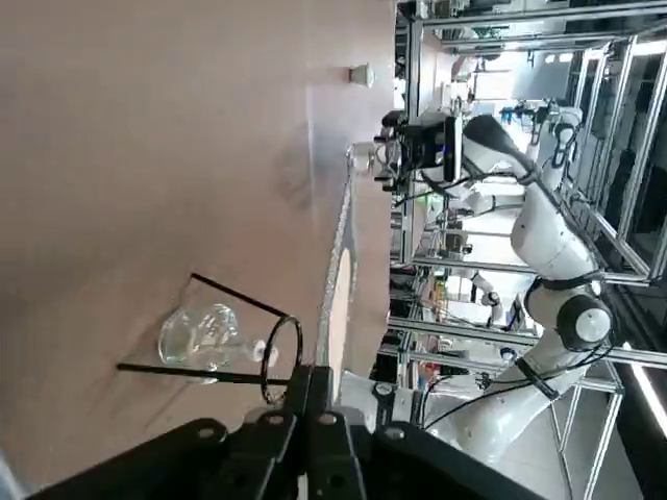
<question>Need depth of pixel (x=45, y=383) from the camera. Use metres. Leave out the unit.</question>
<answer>0.28</answer>
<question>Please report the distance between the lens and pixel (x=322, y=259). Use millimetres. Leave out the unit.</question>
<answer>826</answer>
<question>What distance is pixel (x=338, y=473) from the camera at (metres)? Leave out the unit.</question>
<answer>0.08</answer>
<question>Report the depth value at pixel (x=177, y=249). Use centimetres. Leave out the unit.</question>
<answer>40</answer>
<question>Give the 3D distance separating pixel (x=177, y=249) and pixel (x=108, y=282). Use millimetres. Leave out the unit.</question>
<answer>86</answer>
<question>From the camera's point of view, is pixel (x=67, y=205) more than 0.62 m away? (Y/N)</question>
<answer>N</answer>
